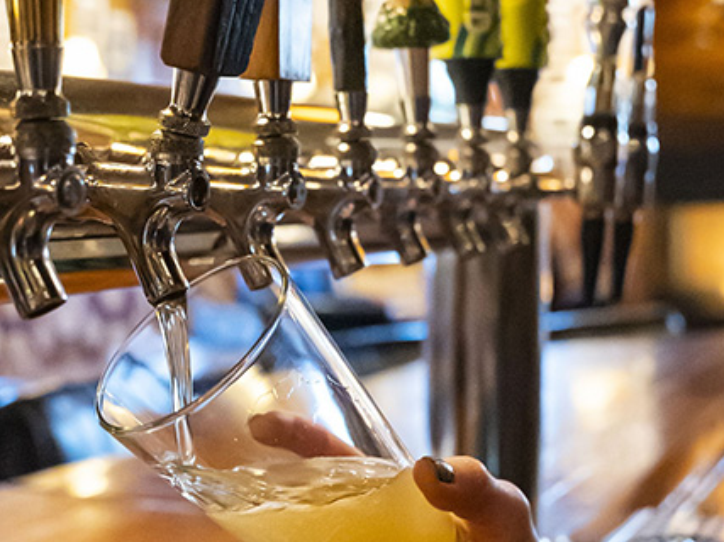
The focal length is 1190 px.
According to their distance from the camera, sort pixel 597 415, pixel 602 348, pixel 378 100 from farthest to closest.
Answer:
pixel 378 100
pixel 602 348
pixel 597 415

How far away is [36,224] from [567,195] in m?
0.64

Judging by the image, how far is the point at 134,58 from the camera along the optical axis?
5.88 metres

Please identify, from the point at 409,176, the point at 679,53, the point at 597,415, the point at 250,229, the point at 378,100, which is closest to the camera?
the point at 250,229

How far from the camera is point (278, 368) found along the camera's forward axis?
2.04 ft

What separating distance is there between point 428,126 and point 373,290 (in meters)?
6.74

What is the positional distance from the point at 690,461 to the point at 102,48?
439 cm

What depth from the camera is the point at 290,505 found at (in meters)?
0.66

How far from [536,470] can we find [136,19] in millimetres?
5201

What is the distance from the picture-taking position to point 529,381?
1.22m

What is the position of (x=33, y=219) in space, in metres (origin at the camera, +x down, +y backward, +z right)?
(-0.02, -0.50, -0.14)

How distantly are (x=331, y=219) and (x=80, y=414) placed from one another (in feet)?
7.01

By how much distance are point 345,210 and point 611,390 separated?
235cm

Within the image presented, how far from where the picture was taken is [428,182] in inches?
33.5

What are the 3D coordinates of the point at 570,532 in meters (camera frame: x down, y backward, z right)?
(0.34, -1.54, 0.27)

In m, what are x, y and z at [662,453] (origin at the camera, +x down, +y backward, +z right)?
(0.33, -2.16, 0.55)

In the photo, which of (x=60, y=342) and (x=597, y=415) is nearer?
(x=597, y=415)

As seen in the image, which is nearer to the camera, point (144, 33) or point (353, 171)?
point (353, 171)

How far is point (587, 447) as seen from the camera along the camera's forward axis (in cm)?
217

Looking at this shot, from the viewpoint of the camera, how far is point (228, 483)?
2.11ft

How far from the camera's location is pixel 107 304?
6344 mm

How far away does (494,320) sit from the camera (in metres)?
1.19
